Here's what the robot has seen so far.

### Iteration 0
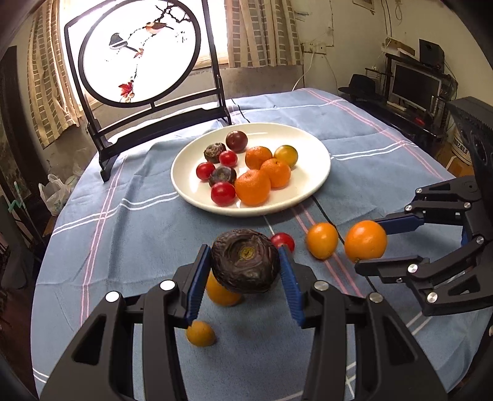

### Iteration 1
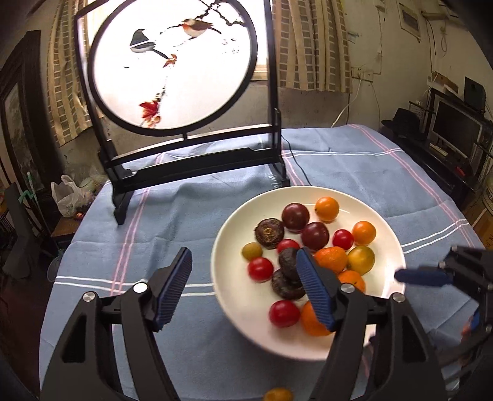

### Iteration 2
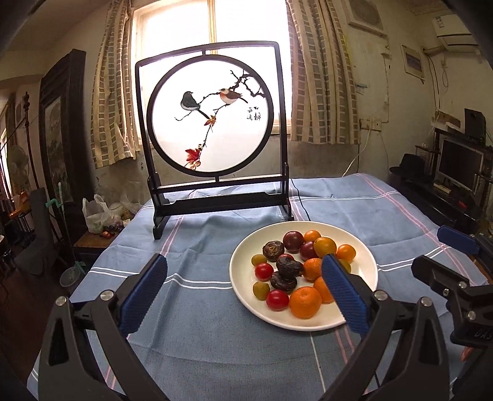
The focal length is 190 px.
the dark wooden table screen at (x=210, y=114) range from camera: 39.9 cm
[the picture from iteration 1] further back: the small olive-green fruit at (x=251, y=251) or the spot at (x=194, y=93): The spot at (x=194, y=93)
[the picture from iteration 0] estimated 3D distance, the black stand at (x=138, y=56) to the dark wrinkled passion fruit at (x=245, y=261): 47.2 cm
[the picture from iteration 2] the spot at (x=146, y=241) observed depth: 42.7 cm
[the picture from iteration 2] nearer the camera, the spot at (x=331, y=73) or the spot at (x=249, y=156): The spot at (x=249, y=156)
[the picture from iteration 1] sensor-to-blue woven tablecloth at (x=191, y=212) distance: 32.7 cm
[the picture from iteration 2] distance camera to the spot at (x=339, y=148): 107.4 cm
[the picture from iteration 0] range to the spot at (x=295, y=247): 20.7 cm
